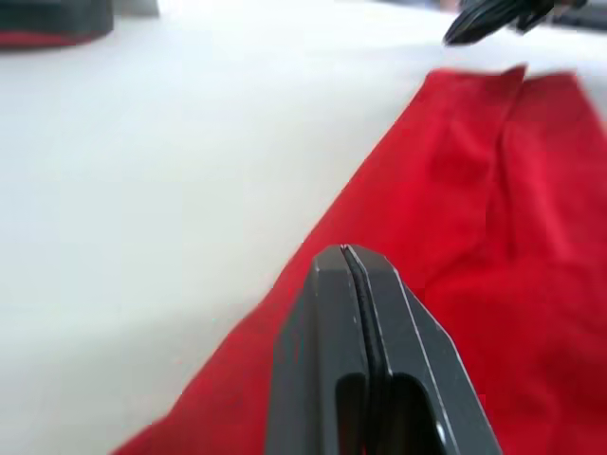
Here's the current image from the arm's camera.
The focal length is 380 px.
hey which is further back, pixel (519,204) or pixel (322,273)
pixel (519,204)
Where along the depth axis is pixel (377,172), counting from the camera?
about 208 millimetres
Depth ordering question: pixel (484,183) in front of pixel (458,85) relative to the camera?
yes
How far do you reckon pixel (458,85) is from pixel (356,256)?
about 277 millimetres
